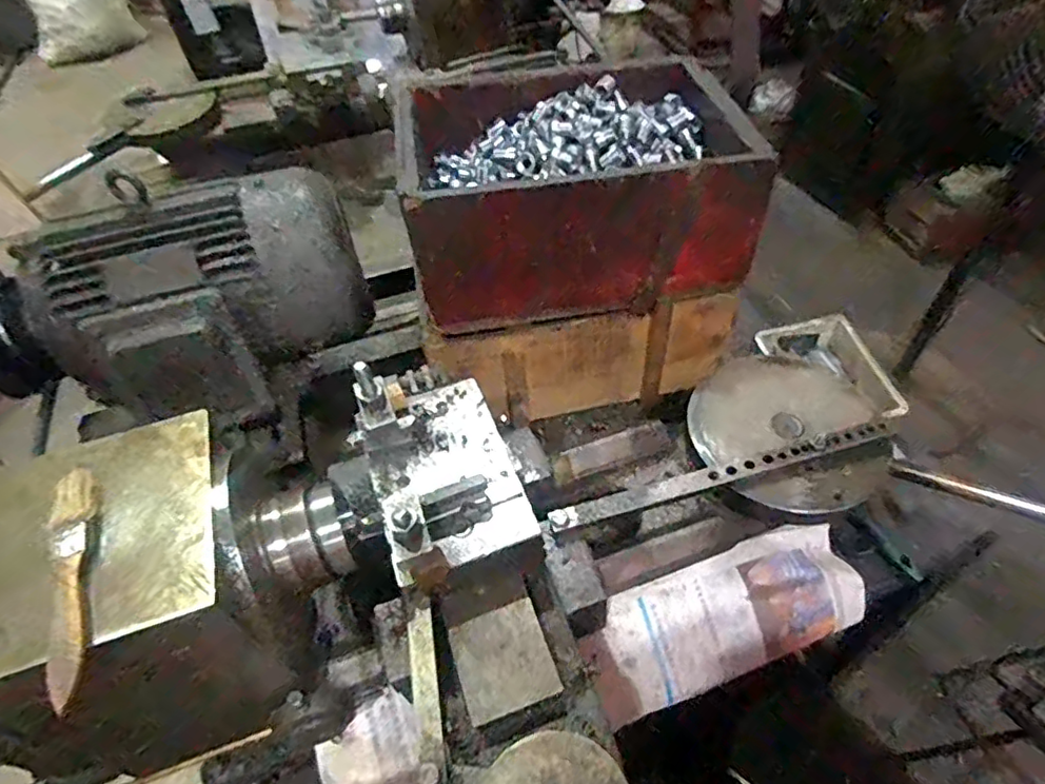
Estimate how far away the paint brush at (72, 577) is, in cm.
34.2
